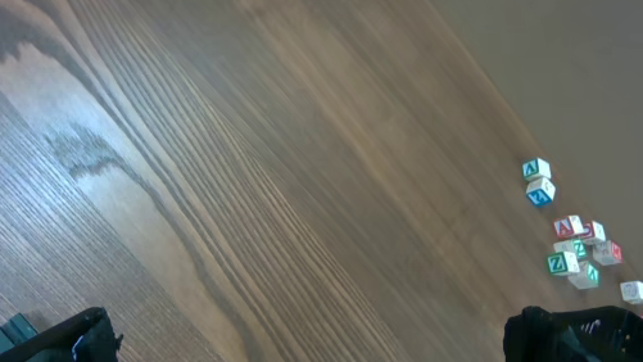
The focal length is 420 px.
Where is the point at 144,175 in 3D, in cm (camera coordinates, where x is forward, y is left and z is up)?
(37.2, 15.9, 0.5)

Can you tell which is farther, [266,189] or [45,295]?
[266,189]

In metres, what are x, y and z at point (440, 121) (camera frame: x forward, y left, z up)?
(0.627, -0.179, 0.090)

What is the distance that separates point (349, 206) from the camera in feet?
1.570

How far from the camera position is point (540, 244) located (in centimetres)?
64.3

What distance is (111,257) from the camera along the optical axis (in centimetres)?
33.4

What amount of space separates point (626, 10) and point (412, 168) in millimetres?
382

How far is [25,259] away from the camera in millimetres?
304

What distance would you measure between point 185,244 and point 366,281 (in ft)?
0.643

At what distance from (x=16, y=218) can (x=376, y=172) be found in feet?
1.206

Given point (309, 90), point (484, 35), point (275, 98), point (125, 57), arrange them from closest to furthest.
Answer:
1. point (125, 57)
2. point (275, 98)
3. point (309, 90)
4. point (484, 35)

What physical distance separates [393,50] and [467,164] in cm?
20.5

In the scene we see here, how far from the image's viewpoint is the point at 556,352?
0.262ft

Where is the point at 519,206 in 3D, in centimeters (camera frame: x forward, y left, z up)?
(65.1, -30.9, -3.9)

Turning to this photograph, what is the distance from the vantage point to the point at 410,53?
653mm

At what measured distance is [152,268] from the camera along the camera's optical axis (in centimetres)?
34.7

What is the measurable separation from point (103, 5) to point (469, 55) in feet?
1.917

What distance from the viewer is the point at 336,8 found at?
60.0cm

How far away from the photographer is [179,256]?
361 millimetres

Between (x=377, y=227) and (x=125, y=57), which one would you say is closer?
(x=125, y=57)

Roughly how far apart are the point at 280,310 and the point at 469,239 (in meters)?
0.297

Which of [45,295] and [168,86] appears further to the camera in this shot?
[168,86]

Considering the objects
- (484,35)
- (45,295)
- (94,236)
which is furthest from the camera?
(484,35)
